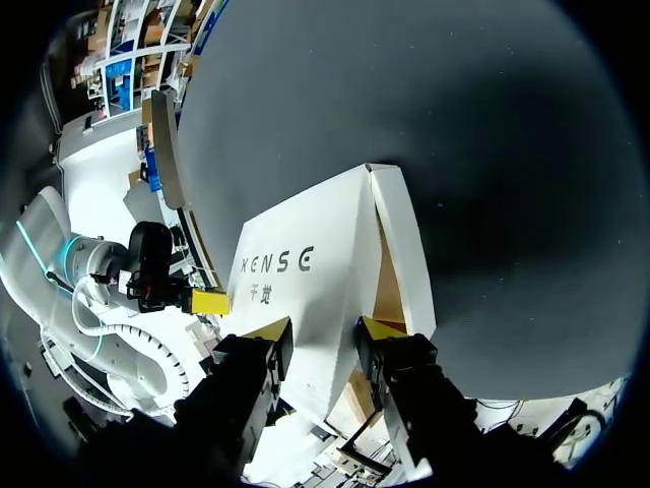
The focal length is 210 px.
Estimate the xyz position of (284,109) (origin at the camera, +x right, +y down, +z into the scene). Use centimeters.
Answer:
(-4.5, -14.2, 19.0)

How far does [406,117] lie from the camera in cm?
11.9

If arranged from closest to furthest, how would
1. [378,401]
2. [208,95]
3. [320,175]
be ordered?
[378,401] < [320,175] < [208,95]

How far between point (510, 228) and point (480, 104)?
7.9cm

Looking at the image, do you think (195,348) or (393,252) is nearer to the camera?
(393,252)

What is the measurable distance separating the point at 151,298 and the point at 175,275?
48.02 inches

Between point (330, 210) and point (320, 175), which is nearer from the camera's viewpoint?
point (330, 210)

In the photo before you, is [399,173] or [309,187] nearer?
[399,173]

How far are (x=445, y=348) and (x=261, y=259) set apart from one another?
0.627 ft

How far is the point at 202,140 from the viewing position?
14.97 inches

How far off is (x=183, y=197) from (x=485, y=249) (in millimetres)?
1881

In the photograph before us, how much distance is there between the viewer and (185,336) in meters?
2.491

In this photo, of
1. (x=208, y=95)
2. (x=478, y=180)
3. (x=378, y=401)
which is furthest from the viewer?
(x=208, y=95)

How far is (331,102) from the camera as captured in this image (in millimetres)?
152

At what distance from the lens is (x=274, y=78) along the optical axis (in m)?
0.181

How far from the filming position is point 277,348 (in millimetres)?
87

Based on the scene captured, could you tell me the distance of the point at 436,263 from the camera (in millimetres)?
145

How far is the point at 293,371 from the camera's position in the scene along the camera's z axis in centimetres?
12.2

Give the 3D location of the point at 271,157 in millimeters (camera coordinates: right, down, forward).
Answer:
(-66, -103, 232)

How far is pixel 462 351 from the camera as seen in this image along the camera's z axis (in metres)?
0.147

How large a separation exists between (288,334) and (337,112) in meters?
0.167

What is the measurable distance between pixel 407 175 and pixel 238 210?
297mm

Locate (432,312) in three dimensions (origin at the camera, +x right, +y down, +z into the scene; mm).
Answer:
(84, 54, 151)
